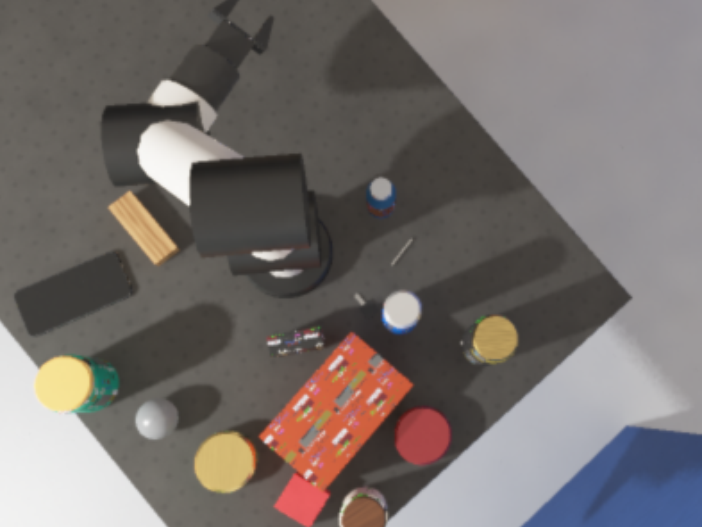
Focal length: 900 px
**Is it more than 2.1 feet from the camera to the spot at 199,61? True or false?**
True.

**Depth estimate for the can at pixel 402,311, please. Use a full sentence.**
The distance from the camera to the can at pixel 402,311 is 4.1 feet.

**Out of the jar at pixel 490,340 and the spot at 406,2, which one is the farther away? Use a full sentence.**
As for the jar at pixel 490,340 and the spot at 406,2, the farther away is the spot at 406,2.

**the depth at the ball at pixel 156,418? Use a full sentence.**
The distance from the camera to the ball at pixel 156,418 is 4.4 feet.

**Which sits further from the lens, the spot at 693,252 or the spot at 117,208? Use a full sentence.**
Of the spot at 117,208 and the spot at 693,252, the camera is farther from the spot at 693,252.

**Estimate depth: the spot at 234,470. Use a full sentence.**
From where the picture was taken, the spot at 234,470 is about 4.4 feet away.

